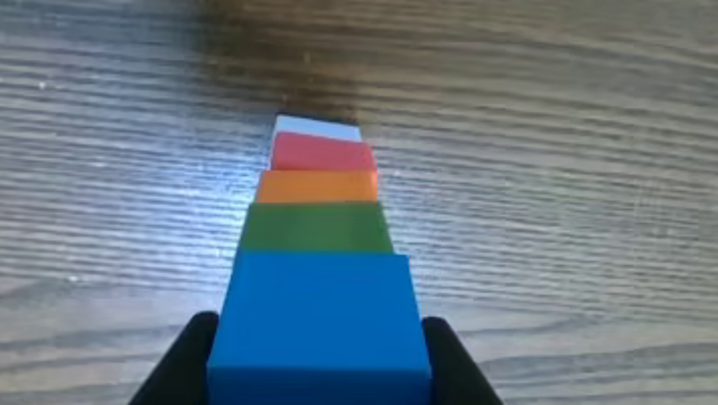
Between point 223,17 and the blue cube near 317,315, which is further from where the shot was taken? point 223,17
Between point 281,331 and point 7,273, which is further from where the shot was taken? point 7,273
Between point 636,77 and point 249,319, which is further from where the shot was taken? point 636,77
